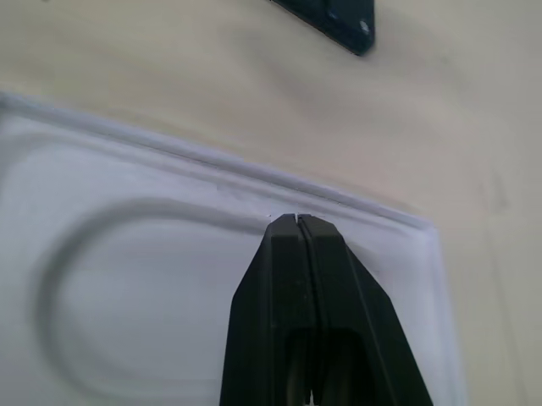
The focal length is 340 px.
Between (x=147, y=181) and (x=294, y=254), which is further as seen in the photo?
(x=147, y=181)

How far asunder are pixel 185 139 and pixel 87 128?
0.03m

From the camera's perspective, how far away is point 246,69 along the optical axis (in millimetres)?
163

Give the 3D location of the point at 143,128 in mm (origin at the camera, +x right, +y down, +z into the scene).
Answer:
(-46, -28, 124)

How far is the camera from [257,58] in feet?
0.56

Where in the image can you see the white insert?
[102,288]

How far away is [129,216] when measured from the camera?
11.2 centimetres

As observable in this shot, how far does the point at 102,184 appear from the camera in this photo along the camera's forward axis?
0.362 ft

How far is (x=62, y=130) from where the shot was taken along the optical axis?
11.0cm

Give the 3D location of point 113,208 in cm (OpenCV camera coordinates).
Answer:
(-5.0, 0.2, 10.9)

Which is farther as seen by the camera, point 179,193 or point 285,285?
point 179,193

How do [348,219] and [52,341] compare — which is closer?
[52,341]

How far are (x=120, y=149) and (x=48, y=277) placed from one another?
0.157 feet

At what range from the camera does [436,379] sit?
156mm

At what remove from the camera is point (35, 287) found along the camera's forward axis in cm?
9.3

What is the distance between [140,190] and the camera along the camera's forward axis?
0.12 m

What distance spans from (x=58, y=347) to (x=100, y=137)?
2.64 inches
